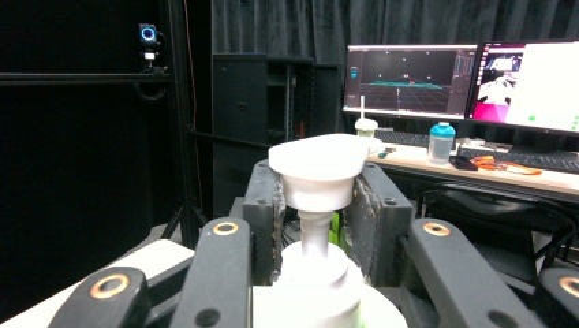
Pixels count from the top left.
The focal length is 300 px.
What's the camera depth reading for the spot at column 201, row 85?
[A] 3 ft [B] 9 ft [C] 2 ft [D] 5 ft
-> D
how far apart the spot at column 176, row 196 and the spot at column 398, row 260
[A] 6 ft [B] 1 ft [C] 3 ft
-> A
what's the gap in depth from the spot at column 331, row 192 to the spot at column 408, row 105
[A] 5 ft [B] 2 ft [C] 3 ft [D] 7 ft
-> A
